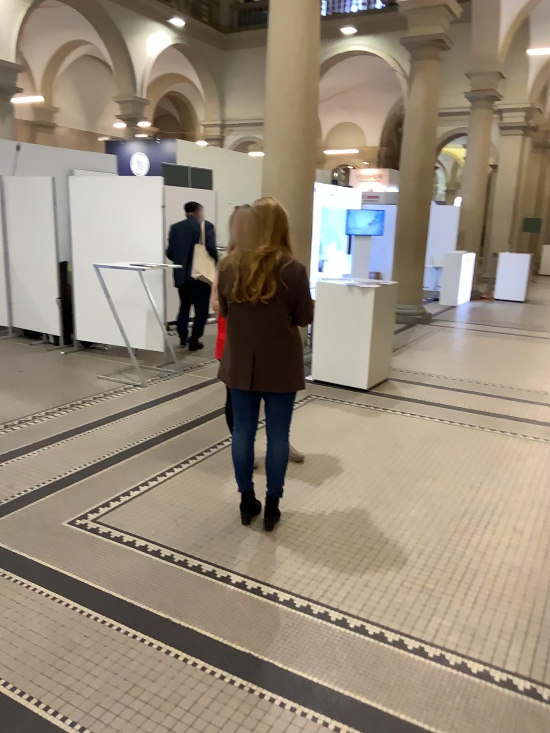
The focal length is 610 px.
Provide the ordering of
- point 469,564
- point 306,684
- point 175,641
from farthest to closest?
1. point 469,564
2. point 175,641
3. point 306,684

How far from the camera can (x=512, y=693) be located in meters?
2.11

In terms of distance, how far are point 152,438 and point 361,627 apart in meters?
2.32

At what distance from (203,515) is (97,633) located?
978mm

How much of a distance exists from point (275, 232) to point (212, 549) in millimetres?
1540

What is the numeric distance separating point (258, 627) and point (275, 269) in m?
1.54

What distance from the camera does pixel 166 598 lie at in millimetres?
2551

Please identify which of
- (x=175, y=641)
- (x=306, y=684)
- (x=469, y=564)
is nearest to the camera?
(x=306, y=684)

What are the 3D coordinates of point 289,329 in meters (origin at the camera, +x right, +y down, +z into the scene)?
(0.06, -0.17, 2.92)

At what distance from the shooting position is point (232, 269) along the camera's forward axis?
2904 millimetres

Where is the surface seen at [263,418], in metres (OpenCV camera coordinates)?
(-0.06, 0.27, 3.07)

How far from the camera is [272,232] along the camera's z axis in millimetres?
2859

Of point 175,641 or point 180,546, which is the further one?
point 180,546

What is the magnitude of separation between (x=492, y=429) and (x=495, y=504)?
1393 mm

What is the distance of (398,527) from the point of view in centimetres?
322

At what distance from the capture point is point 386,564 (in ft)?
9.42

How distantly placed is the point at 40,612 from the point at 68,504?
951 millimetres

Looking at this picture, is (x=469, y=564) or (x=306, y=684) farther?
(x=469, y=564)

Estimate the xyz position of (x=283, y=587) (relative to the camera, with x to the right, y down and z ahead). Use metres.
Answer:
(0.03, 0.97, 2.65)

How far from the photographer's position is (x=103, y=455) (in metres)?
4.01

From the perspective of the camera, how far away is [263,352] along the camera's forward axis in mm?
2912

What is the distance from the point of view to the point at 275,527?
10.3 feet
